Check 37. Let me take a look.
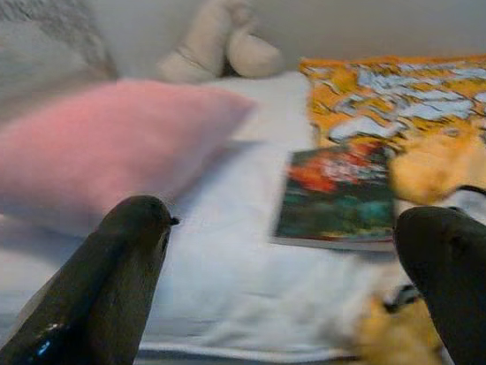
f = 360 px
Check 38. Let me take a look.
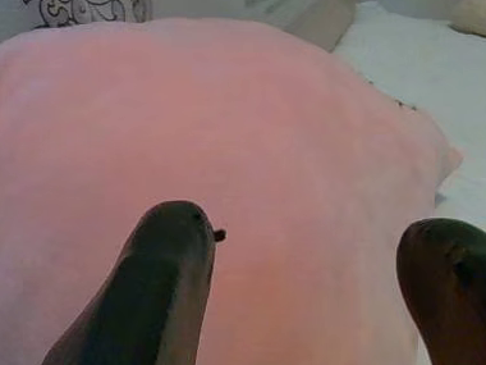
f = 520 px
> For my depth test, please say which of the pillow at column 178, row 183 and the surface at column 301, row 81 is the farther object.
surface at column 301, row 81
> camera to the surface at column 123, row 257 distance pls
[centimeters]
7.7
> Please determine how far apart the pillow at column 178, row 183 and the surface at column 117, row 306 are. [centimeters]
11.6
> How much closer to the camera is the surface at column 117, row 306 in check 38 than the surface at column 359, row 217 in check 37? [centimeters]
33.0
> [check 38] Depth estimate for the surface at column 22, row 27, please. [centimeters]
28.6
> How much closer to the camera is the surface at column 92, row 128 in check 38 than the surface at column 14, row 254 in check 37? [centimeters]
24.3
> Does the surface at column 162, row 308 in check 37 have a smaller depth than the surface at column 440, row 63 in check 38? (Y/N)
Y
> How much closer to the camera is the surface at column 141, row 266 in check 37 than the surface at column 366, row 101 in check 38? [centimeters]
22.7
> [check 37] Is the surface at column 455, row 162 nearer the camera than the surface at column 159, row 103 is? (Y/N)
Y
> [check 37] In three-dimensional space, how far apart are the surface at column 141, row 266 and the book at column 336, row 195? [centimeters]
38.2
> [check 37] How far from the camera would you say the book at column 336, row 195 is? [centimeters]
43.8
